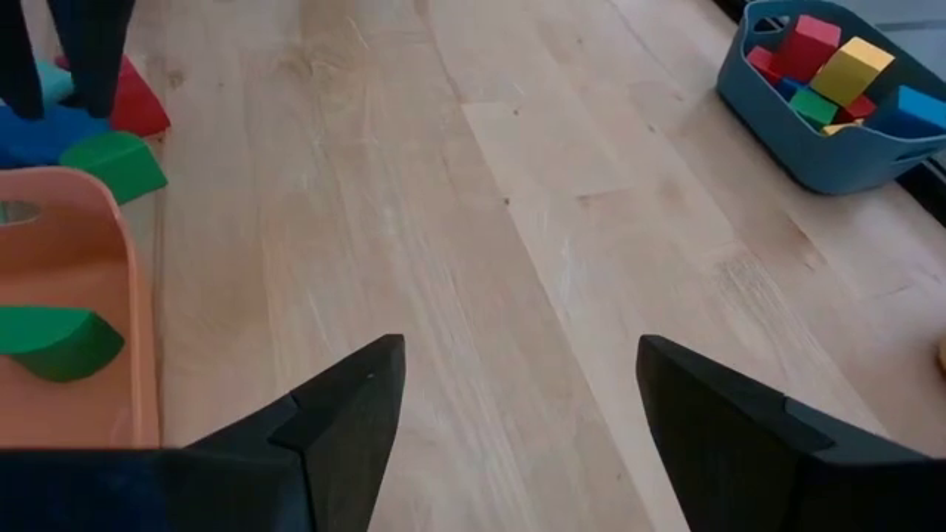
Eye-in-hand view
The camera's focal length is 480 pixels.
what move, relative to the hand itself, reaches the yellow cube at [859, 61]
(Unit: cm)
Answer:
right 24.4 centimeters, up 7.3 centimeters and forward 25.2 centimeters
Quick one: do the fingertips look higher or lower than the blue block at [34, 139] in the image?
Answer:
lower
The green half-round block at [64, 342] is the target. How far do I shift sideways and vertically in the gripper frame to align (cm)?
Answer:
left 17.2 centimeters and down 3.6 centimeters
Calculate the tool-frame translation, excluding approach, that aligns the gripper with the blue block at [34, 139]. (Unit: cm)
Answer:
left 23.9 centimeters and up 3.1 centimeters
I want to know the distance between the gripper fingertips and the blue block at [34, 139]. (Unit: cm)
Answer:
28.7 centimeters
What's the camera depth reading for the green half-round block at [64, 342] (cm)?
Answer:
18.5 centimeters
